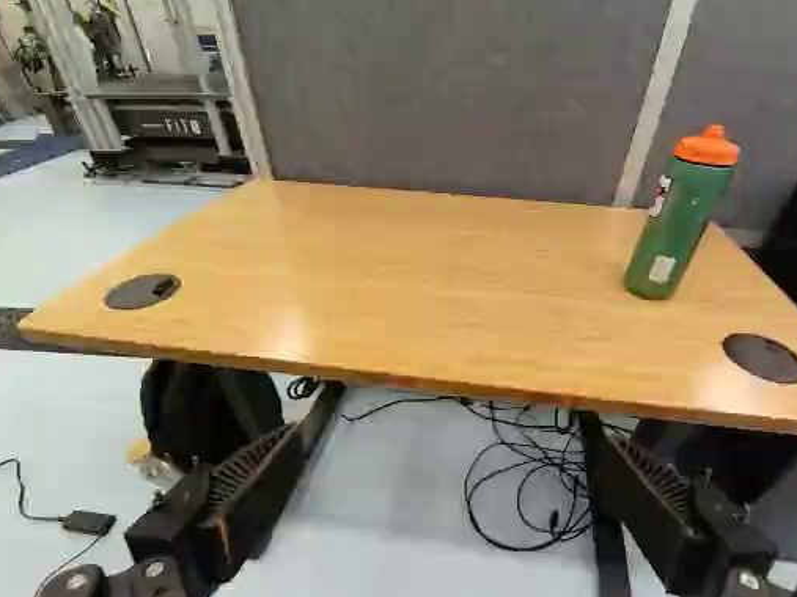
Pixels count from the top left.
Q1. What gripper opening do I need for the green bottle (cm)?
A1. 6.6 cm.

Q2. At what distance from the camera does the dark backpack appear (cm)?
A2. 81.3 cm.

Q3. Give me the direct distance from the tabletop to the dark backpack. I need it in cm.
A3. 57.1 cm.

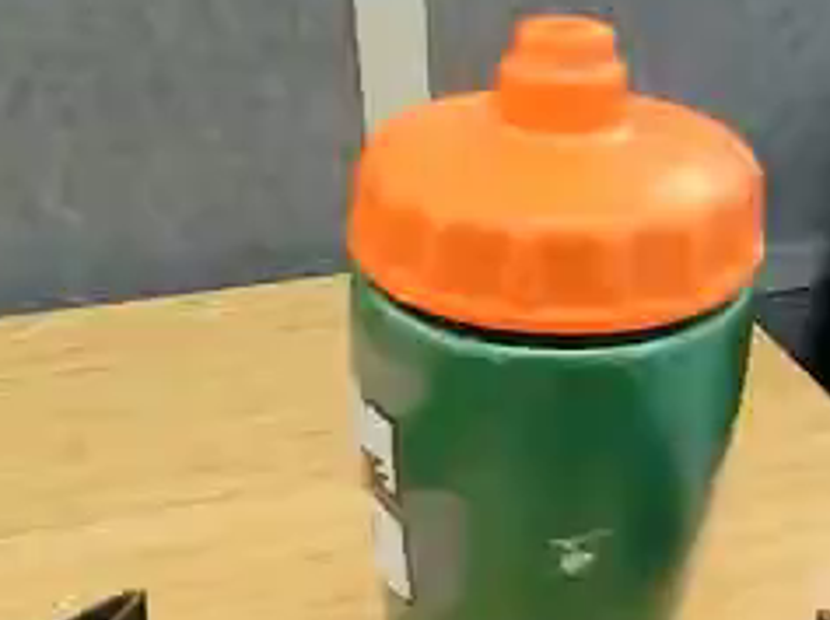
Q4. What gripper opening do I need for the orange lid (cm)?
A4. 6.1 cm.

Q5. At what distance from the camera does the orange lid appear (cm)?
A5. 11.1 cm.

Q6. Give me the direct distance from the orange lid to the bottle. I need it in cm.
A6. 5.3 cm.

